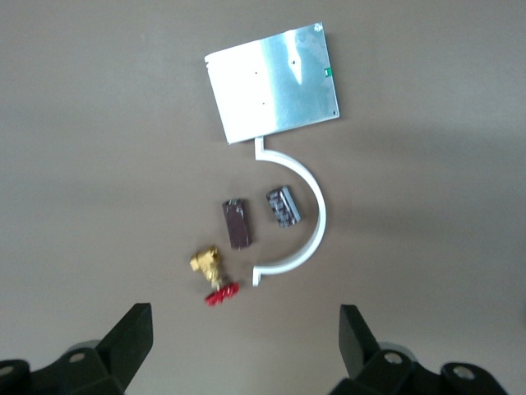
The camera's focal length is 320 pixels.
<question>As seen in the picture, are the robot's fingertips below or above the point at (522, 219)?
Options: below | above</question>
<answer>below</answer>
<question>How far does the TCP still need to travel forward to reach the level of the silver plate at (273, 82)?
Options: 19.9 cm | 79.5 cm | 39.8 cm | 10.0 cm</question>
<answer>19.9 cm</answer>
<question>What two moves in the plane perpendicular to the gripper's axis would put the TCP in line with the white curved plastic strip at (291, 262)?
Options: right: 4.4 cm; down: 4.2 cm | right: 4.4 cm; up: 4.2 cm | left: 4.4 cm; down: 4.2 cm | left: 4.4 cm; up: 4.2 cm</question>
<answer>right: 4.4 cm; down: 4.2 cm</answer>
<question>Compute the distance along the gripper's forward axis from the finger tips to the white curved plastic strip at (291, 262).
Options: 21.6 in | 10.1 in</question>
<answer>10.1 in</answer>
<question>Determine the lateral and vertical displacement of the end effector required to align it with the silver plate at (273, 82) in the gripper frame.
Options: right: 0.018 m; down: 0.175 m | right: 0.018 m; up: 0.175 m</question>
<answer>right: 0.018 m; up: 0.175 m</answer>
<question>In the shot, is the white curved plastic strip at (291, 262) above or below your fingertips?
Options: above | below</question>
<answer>above</answer>
